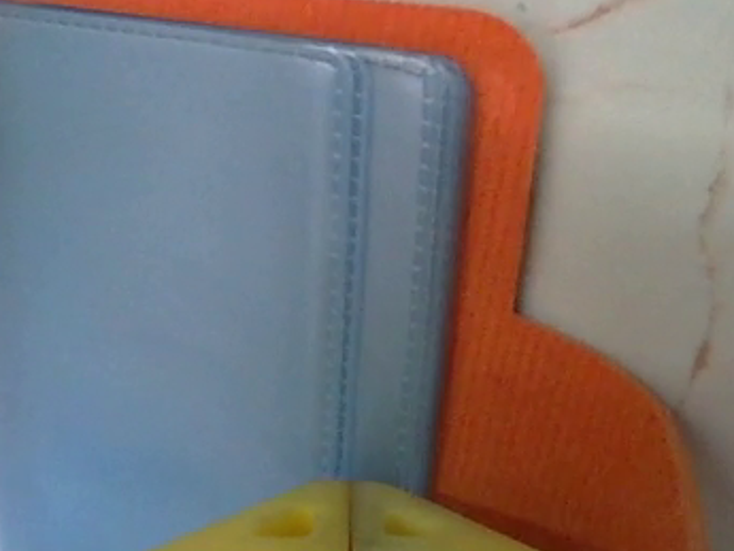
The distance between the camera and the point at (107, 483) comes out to 11.2 centimeters.
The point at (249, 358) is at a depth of 9.5 centimeters.
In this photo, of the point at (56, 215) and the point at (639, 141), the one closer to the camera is the point at (639, 141).
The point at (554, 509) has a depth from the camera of 8.8 centimeters.
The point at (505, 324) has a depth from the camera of 8.6 centimeters.
